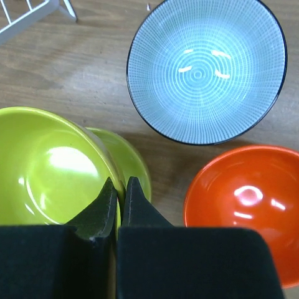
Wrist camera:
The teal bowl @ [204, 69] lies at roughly 22.1 cm from the camera.
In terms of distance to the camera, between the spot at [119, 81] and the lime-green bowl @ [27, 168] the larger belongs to the spot at [119, 81].
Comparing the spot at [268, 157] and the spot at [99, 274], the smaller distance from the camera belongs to the spot at [99, 274].
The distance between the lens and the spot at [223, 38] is 20.5 cm.
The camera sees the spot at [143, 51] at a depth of 19.7 cm.
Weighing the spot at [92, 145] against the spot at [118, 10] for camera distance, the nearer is the spot at [92, 145].
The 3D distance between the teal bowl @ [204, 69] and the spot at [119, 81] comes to 8.6 cm.
